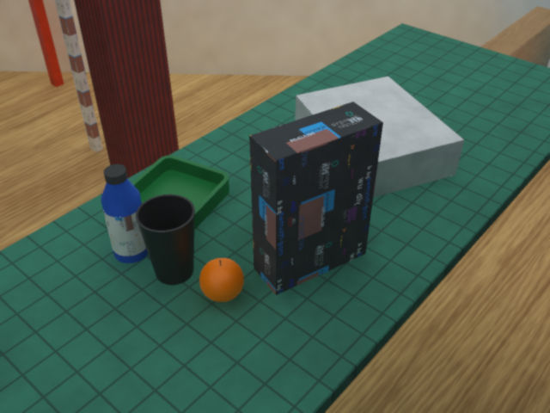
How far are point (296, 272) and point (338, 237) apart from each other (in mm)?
75

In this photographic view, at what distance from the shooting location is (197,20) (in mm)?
3030

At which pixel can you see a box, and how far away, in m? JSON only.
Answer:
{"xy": [313, 194], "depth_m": 0.745}

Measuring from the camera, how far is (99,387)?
0.71 m

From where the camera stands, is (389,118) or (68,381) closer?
(68,381)

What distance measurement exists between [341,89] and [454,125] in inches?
9.44

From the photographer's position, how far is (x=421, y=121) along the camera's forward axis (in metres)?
1.04

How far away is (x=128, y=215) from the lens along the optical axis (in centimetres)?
81.9

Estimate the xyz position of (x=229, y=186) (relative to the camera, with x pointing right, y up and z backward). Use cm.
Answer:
(-7.8, 3.4, -99.8)

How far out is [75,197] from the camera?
7.863 ft

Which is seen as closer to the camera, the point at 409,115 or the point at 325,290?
the point at 325,290

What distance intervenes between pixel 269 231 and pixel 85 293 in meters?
0.28

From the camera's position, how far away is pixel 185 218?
32.68 inches

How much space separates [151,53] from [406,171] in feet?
4.43

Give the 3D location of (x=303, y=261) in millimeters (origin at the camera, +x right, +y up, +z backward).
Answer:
(40, -77, -815)

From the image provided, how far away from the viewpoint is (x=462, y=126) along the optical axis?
1.17 m

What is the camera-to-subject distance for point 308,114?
107.3 centimetres

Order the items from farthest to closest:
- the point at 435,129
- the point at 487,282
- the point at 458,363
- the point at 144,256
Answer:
the point at 487,282 > the point at 458,363 > the point at 435,129 > the point at 144,256
